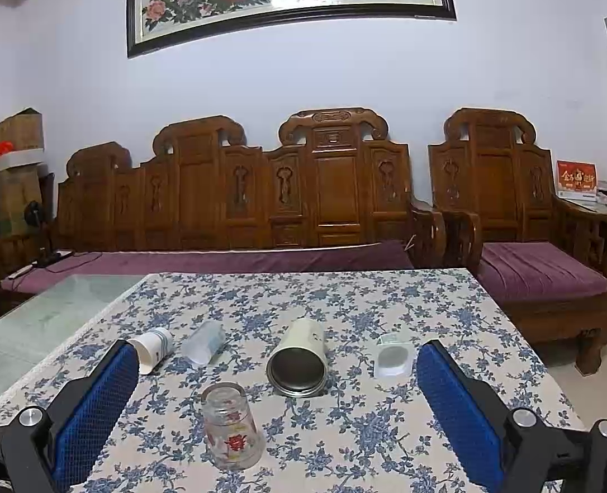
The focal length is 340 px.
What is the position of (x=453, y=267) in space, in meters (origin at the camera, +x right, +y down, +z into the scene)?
(0.510, 0.070, 1.095)

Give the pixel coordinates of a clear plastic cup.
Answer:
(203, 343)

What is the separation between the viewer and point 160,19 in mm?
1528

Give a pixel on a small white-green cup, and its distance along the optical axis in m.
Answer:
[393,355], 0.520 m

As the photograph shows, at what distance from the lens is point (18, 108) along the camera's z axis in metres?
1.788

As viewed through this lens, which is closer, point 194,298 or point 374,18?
point 194,298

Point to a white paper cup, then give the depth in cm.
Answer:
(150, 347), 54.5 cm

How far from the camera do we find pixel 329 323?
0.712 m

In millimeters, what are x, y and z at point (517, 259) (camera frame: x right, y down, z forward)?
(869, 49, 1198)

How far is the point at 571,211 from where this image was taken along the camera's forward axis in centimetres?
124.5

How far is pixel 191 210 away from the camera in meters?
1.712

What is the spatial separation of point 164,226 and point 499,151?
70.06 inches

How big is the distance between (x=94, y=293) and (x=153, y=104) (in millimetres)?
1232

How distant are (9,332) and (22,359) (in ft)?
0.632

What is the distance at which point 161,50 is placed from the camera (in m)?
1.592

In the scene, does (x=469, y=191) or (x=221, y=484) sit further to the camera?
(x=469, y=191)

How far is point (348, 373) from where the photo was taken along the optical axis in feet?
1.799

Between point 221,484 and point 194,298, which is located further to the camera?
point 194,298

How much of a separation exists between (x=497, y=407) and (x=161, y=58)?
2061 millimetres

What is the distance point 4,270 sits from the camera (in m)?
1.396

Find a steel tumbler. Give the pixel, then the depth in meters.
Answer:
(299, 355), 0.510 meters
